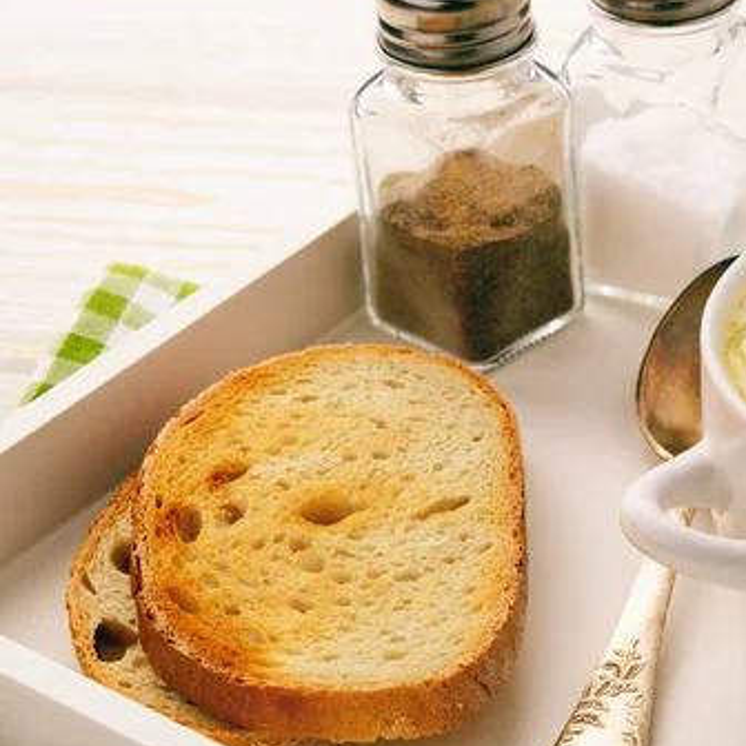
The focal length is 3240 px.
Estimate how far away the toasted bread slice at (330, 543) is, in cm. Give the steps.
Edges: (333, 346), (333, 743)
Physical span ~ 9.0 cm
Span in the image = 743 - 346 = 397 px
Distance = focal length * physical span / span in the image = 3240 * 9.0 / 397 = 73.5 cm
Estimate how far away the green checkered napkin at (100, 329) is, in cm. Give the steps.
Edges: (22, 399), (196, 283)
Physical span ~ 5.6 cm
Span in the image = sqrt((196 - 22)**2 + (399 - 283)**2) = 209 px
Distance = focal length * physical span / span in the image = 3240 * 5.6 / 209 = 86.8 cm
